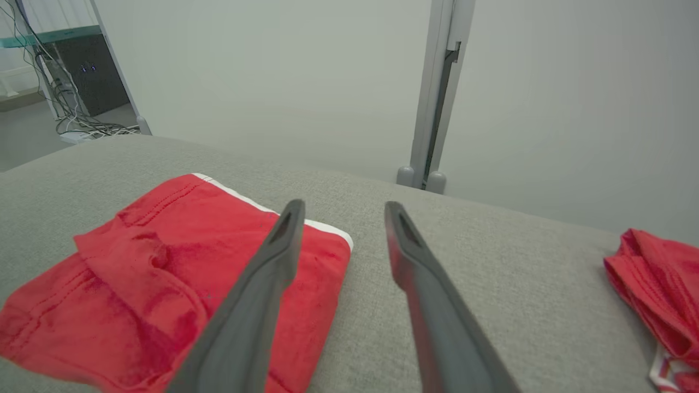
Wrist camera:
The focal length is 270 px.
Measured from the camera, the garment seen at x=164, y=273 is 13 centimetres away.
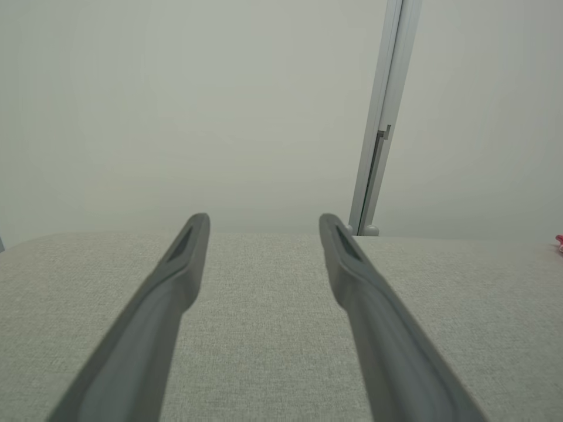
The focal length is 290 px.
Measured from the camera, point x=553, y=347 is 27 centimetres away.
